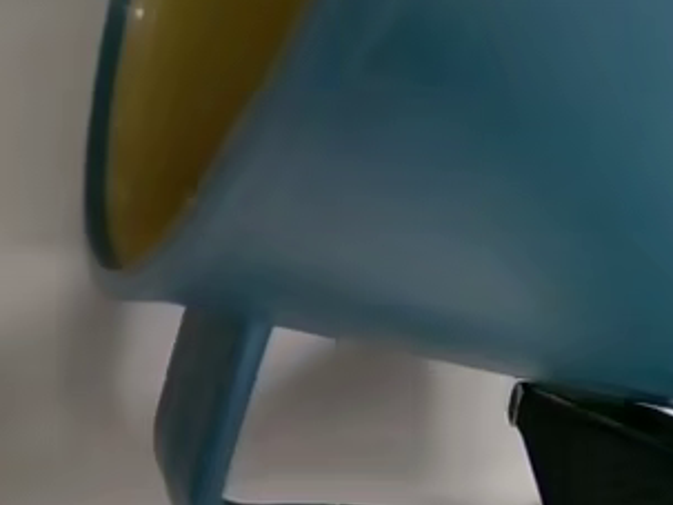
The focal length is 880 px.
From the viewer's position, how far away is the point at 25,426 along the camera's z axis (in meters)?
0.107

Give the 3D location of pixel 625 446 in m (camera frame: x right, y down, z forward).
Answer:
(0.026, 0.018, 0.083)

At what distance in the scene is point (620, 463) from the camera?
84mm

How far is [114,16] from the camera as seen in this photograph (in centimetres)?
11.4

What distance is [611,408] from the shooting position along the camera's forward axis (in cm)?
8.7

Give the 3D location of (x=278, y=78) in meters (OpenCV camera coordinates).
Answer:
(-0.004, -0.011, 0.056)

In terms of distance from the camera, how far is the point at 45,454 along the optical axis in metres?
0.107

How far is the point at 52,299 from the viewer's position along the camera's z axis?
111 millimetres

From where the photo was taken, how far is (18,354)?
0.108 metres

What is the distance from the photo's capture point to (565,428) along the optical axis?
0.094 metres

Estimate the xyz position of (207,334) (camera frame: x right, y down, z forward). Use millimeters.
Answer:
(-13, 8, 86)

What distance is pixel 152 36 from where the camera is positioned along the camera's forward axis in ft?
0.354
